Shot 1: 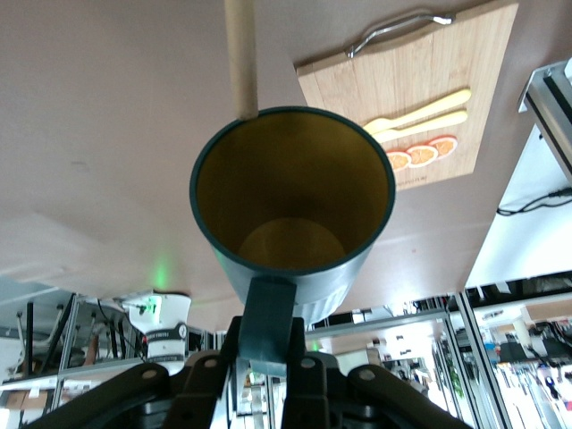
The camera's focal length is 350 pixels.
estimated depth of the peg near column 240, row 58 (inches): 4.8
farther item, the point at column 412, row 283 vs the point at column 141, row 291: point at column 412, row 283
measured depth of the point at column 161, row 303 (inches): 42.7
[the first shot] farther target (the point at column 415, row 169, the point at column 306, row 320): point at column 415, row 169
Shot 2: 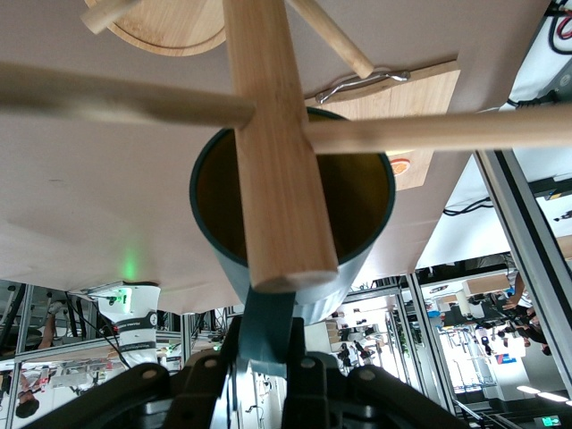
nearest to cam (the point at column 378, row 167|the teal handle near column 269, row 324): teal handle near column 269, row 324
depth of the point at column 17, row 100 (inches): 2.6
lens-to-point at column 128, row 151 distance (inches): 19.5
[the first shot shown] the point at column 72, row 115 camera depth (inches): 17.4
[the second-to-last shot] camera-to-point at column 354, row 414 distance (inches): 4.2
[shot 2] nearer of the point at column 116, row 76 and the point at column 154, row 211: point at column 116, row 76
